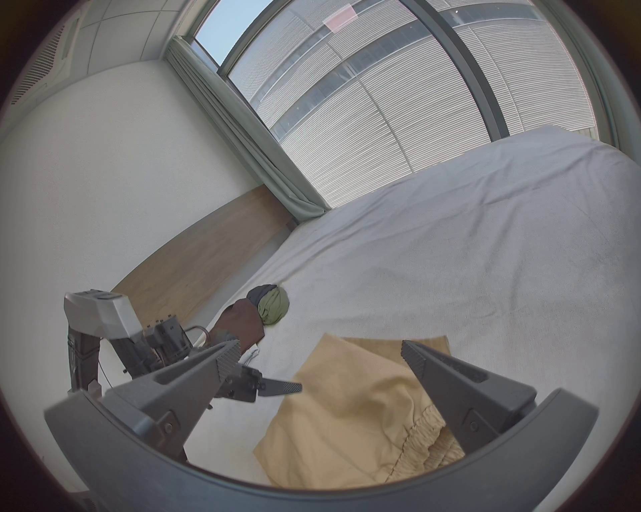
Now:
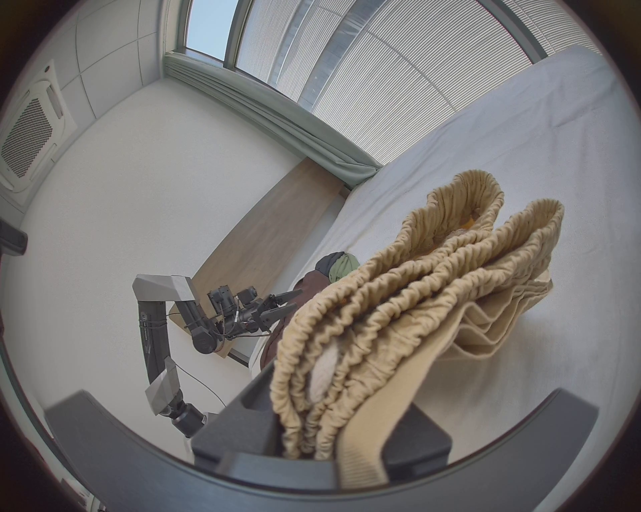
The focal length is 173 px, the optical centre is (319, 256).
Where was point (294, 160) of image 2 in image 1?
[251, 184]
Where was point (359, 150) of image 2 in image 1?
[313, 190]
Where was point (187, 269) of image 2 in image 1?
[118, 267]
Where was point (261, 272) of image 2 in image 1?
[193, 289]
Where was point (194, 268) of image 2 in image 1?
[125, 270]
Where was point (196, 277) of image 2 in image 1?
[126, 281]
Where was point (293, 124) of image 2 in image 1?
[259, 149]
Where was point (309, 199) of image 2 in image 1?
[256, 225]
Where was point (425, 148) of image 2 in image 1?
[369, 202]
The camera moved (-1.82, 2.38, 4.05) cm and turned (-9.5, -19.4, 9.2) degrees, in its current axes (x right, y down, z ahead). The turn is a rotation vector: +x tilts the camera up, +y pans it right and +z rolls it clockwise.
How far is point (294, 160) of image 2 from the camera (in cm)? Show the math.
Same point in image 1: (251, 184)
Lens distortion: too large to triangulate
Estimated depth ≈ 130.2 cm
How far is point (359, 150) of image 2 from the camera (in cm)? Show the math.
Same point in image 1: (313, 190)
Lens distortion: too large to triangulate
Estimated depth ≈ 109.0 cm
